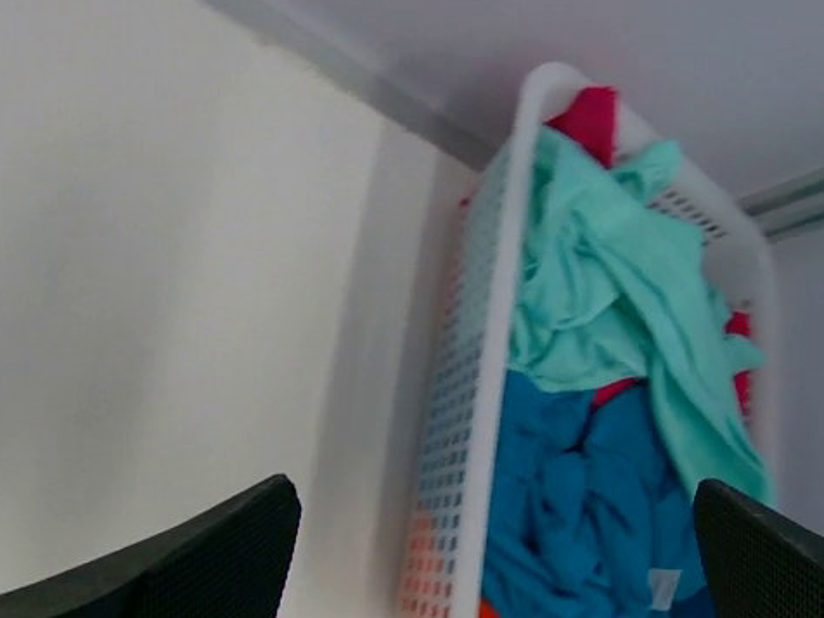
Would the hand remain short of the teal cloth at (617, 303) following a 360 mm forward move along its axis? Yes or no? no
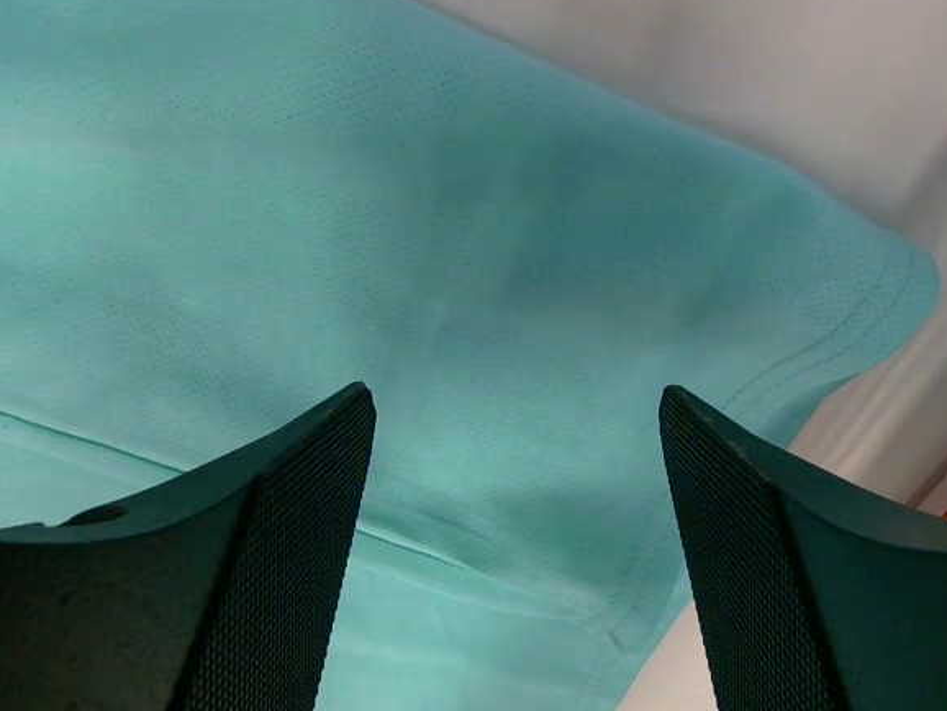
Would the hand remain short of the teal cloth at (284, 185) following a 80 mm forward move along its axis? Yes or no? no
